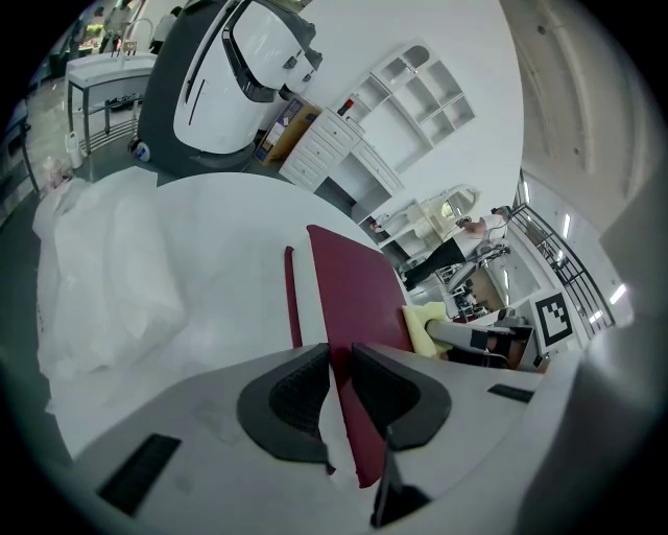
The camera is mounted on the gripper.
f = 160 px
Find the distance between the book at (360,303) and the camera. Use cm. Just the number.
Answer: 14.0
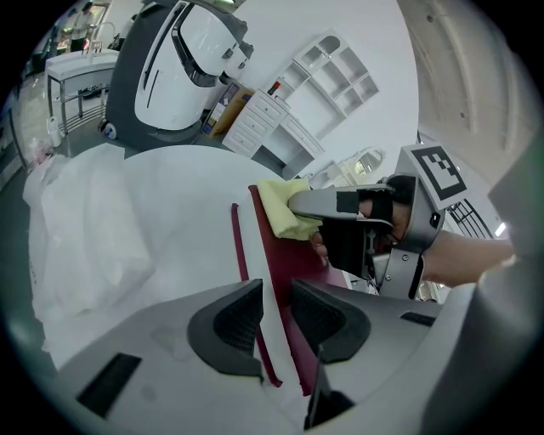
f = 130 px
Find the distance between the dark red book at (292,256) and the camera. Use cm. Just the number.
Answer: 13.5
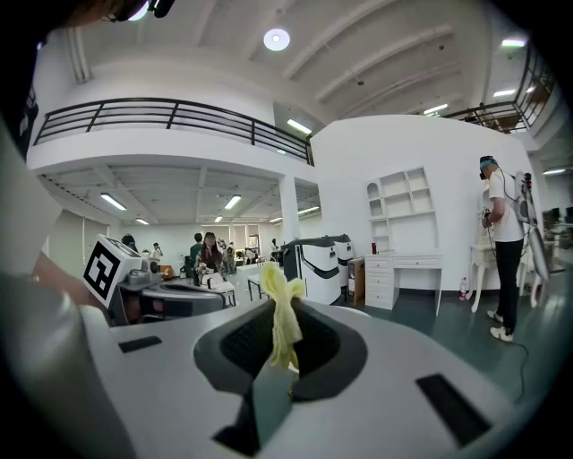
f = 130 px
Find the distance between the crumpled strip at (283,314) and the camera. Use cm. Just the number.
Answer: 9.2
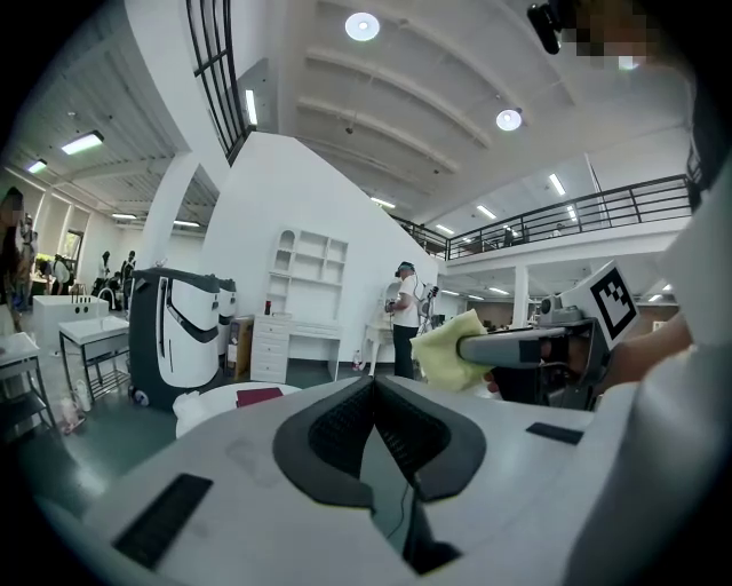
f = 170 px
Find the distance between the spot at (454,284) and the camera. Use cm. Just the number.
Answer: 579.5
